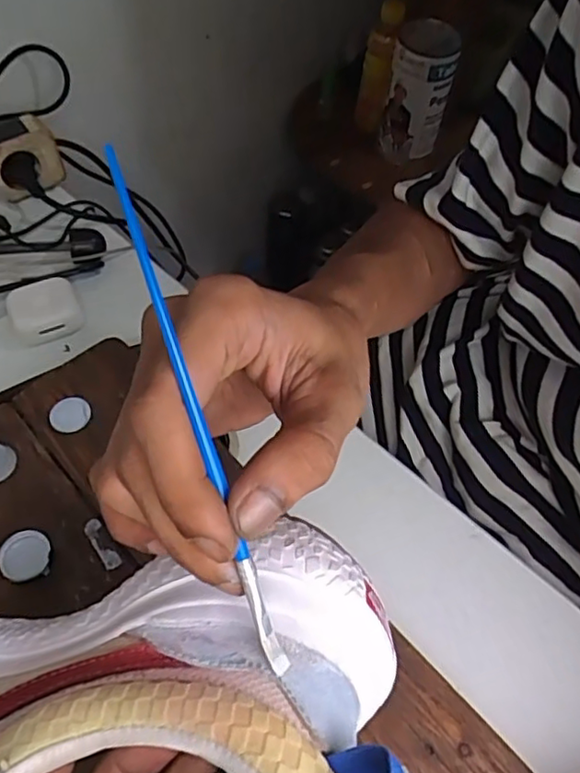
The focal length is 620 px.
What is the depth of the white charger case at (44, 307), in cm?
50.2
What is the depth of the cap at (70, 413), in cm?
42.2
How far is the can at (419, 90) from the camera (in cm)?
86.5
